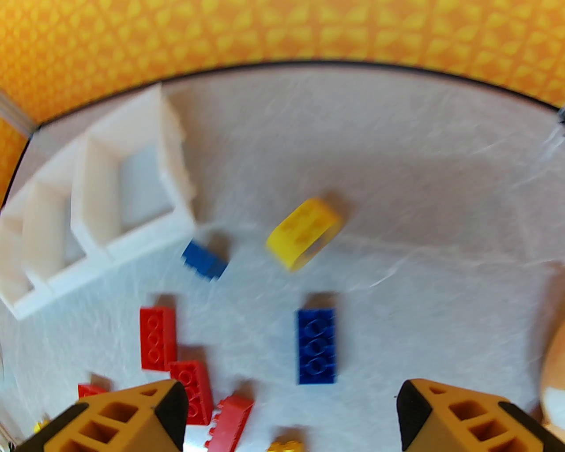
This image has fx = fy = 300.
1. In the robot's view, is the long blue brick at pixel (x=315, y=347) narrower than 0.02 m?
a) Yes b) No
b
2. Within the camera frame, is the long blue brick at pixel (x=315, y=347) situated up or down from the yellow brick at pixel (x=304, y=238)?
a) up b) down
b
